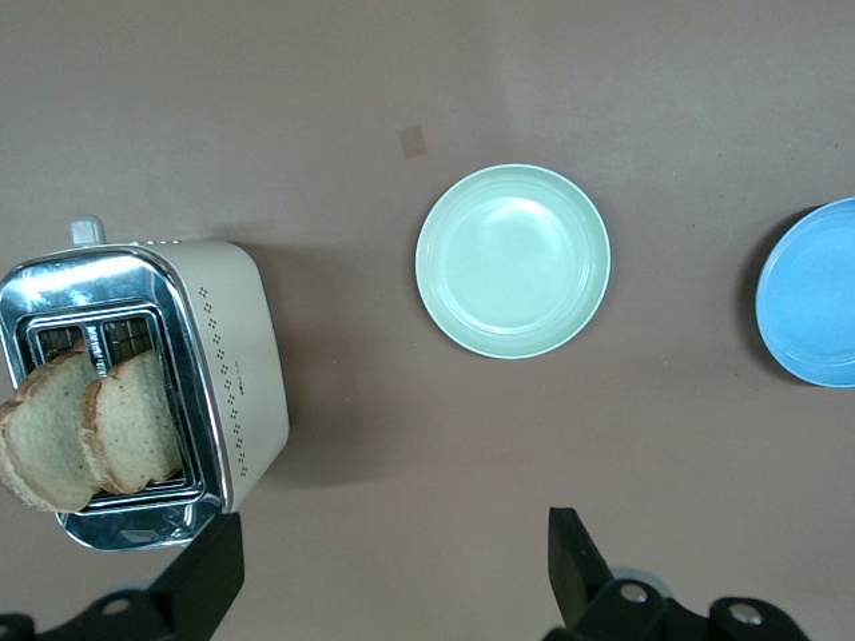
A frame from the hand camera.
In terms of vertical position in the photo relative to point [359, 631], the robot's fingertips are further up.
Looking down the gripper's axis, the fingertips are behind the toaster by 232 millimeters.
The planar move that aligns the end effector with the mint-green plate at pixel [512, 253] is 94 millimeters right and 105 millimeters up.
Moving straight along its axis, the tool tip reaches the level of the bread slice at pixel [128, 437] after 220 millimeters.
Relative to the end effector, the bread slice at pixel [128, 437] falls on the left.
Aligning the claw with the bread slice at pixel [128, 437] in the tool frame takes 218 millimeters left and 41 millimeters down.
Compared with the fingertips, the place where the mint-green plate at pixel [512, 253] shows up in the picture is higher.
